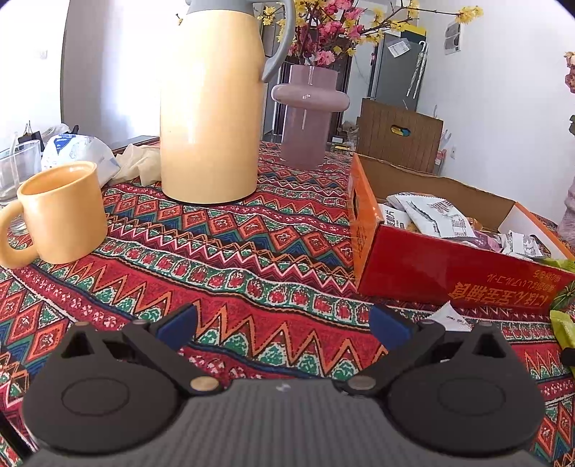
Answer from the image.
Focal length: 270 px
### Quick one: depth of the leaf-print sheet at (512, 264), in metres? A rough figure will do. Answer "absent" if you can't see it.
absent

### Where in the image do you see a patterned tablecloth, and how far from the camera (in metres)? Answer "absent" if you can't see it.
(223, 251), 0.25 meters

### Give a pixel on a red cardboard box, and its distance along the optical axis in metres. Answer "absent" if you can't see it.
(449, 272), 0.19 meters

